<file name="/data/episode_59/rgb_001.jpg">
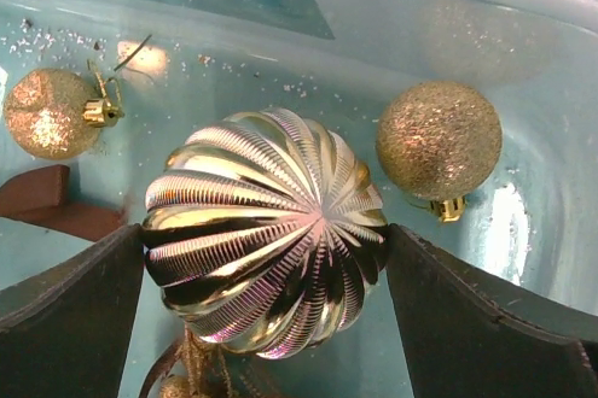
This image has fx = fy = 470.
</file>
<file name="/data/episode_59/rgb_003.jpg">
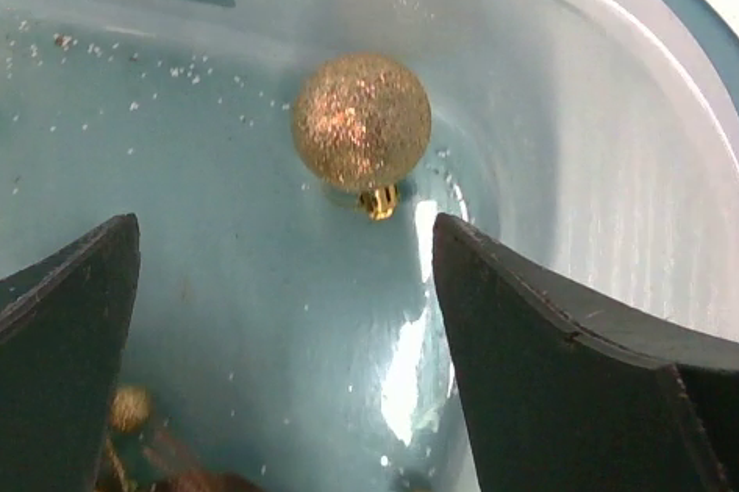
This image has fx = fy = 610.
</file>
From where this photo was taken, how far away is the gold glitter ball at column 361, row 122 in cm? 15.6
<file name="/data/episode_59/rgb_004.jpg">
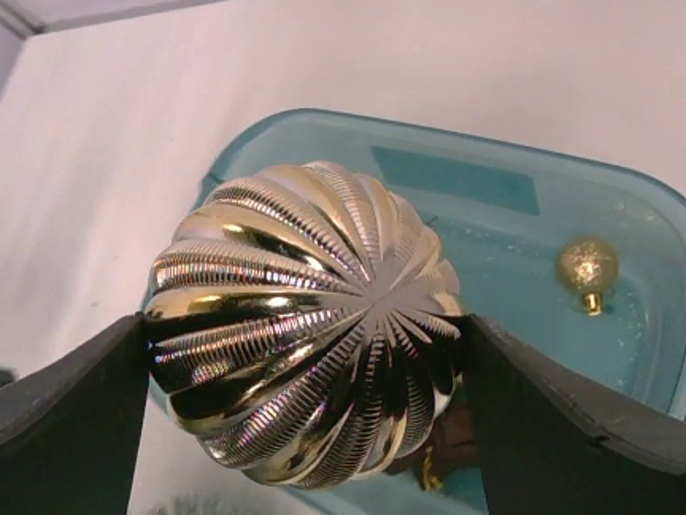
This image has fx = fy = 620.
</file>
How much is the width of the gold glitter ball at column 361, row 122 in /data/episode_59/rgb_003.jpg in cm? 3.6
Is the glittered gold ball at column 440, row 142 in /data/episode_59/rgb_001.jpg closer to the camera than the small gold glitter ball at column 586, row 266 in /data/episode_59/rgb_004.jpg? yes
